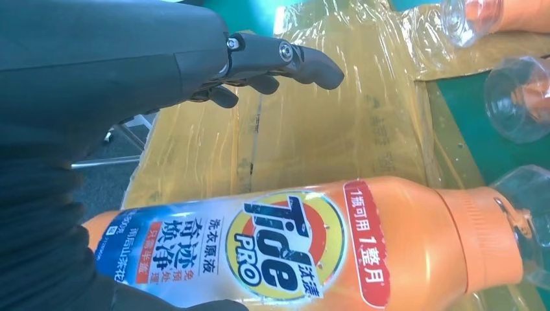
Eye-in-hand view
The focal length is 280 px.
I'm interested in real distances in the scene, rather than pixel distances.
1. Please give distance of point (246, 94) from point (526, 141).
27.7 centimetres.
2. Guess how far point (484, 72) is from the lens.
27.3 centimetres.
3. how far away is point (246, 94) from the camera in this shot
34.7 centimetres.
